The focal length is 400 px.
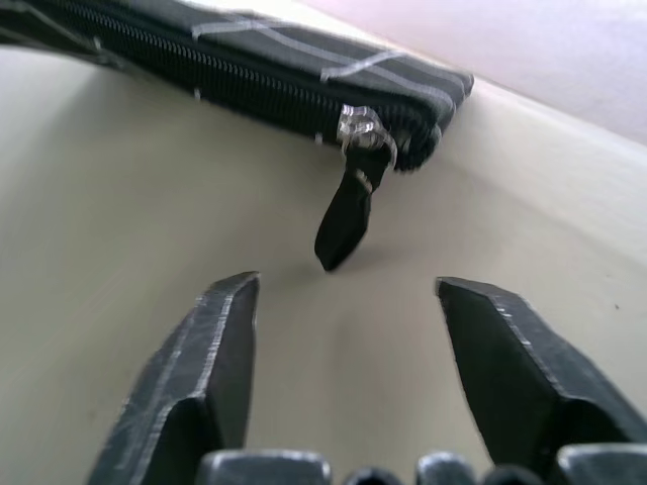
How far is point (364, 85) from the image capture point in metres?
0.103

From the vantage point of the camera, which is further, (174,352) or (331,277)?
(331,277)

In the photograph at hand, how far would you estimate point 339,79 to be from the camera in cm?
10.4

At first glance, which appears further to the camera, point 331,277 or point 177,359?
point 331,277

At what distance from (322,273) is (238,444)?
7.2 cm

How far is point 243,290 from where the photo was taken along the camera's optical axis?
0.082 m

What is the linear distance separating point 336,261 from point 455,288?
0.151 feet

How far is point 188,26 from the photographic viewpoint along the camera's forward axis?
118mm

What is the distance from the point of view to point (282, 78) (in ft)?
0.338

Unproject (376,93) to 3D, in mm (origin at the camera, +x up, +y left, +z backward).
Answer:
(38, -15, -102)

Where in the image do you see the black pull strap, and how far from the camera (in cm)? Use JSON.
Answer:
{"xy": [346, 220], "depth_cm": 12.1}

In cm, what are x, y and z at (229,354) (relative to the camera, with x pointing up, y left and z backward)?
(-1.9, 1.5, -6.8)

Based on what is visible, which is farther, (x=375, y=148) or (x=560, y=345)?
(x=375, y=148)

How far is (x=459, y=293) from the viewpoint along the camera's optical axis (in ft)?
0.297

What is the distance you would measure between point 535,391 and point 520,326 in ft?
0.038

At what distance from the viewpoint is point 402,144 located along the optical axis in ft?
0.339

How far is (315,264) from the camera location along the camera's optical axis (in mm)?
135

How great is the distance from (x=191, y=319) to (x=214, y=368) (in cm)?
1.2
